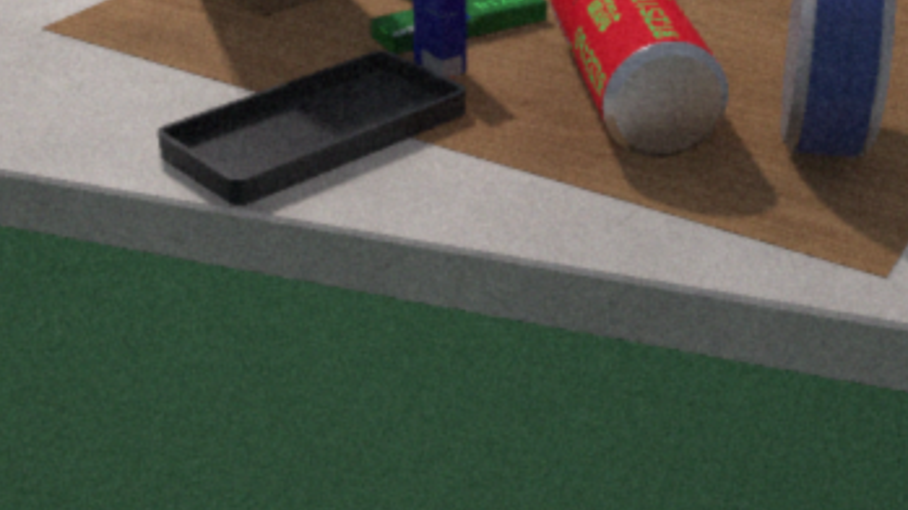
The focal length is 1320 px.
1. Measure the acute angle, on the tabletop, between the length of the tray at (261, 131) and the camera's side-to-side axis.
42°
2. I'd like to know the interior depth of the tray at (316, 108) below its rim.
0.4 inches
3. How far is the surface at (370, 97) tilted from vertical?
90°
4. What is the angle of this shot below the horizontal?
32°
